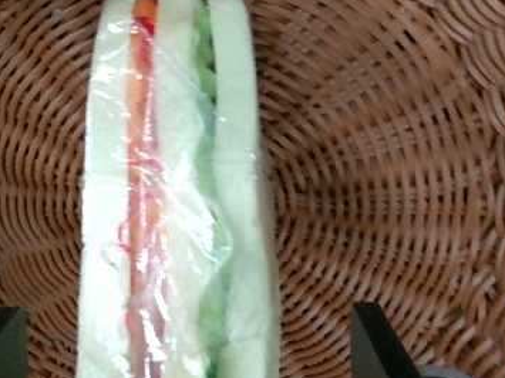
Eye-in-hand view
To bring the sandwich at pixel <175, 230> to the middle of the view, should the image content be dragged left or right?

right

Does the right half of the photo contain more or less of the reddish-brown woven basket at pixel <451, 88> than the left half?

more

